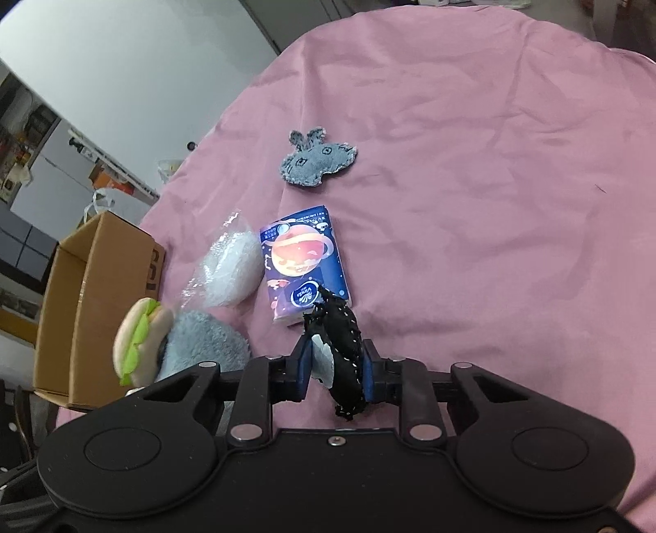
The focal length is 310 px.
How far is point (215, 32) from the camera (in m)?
0.958
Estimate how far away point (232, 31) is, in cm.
101.3
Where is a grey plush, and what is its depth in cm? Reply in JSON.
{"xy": [315, 158], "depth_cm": 24.1}
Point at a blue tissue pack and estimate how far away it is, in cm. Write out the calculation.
Pixel: (299, 247)
Edge pixels: (265, 275), (339, 256)
Apparent size = √((339 − 265)² + (275 − 256)²) = 76 px
Physical size ≈ 5.1 cm
Depth = focal length × physical size / apparent size = 310 × 5.1 / 76 = 20.8 cm
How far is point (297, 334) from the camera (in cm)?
20.0
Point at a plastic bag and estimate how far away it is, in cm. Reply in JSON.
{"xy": [228, 274], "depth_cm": 20.4}
